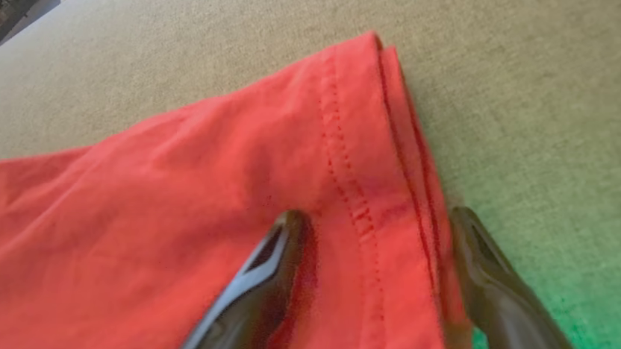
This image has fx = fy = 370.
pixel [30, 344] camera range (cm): 12.7
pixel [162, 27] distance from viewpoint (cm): 20.5
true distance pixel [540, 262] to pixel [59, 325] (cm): 14.3
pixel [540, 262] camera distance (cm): 7.9
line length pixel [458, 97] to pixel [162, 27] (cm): 16.4
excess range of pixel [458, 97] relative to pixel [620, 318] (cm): 3.8
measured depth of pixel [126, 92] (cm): 18.8
